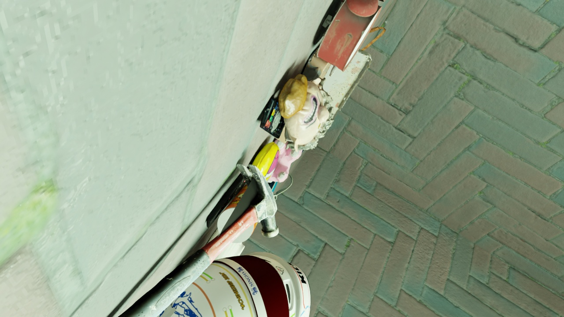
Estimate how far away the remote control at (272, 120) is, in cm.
63.3
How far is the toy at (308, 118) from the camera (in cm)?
62.8
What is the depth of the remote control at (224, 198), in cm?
70.8
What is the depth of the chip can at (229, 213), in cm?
77.7
